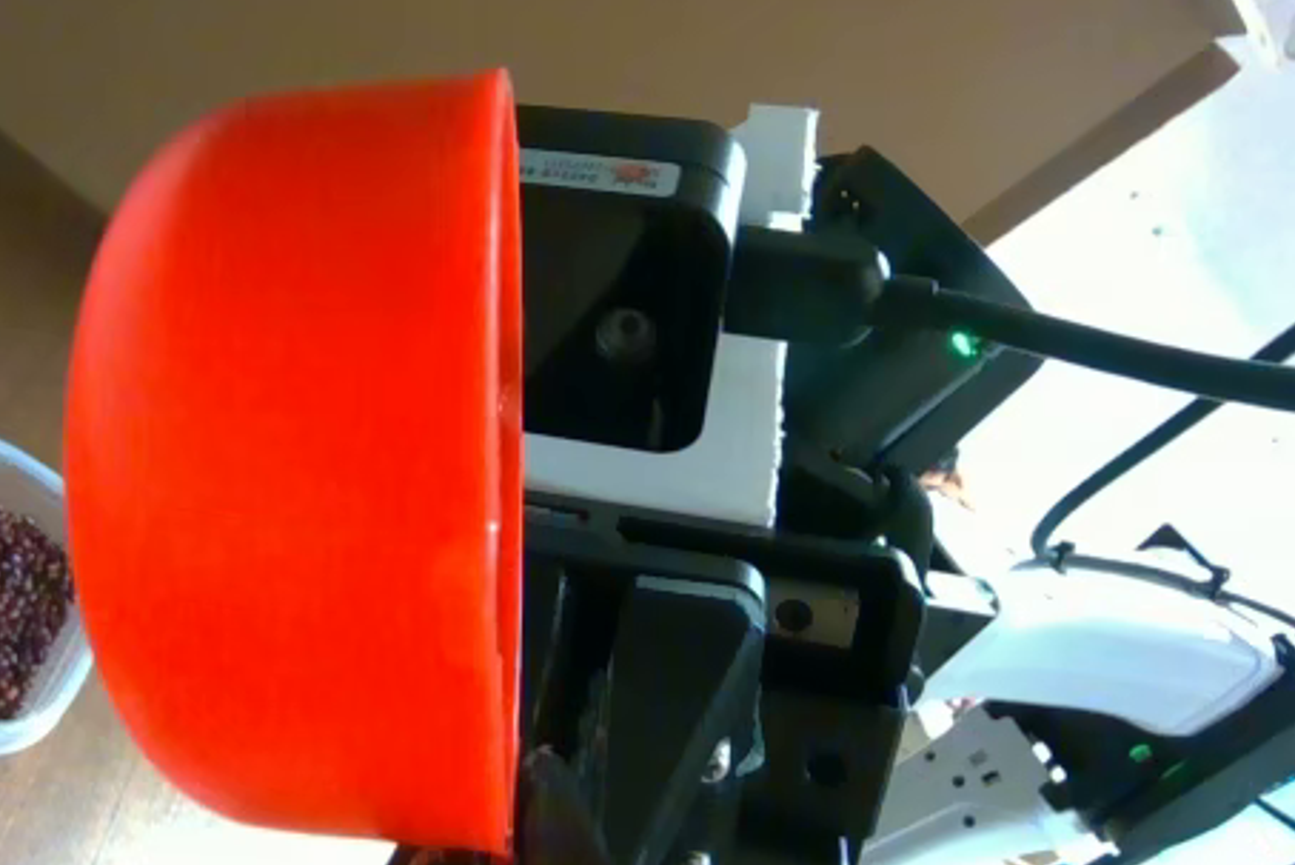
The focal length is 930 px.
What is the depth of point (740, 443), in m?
0.143
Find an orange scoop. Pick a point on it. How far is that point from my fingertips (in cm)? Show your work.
Where the fingertips would meet: at (512, 803), depth ≈ 9.5 cm
Orange scoop: at (295, 372), depth ≈ 6.6 cm
Forward = object depth - fingertip depth = 6.6 - 9.5 = -2.9 cm
Right of the fingertips ≈ -1.5 cm
Down from the fingertips ≈ -4.1 cm
Distance = √(forward² + right² + down²) = √((-2.9)² + (-1.5)² + (-4.1)²) = 5.2 cm
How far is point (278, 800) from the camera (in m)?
0.075
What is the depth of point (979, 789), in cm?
42.5
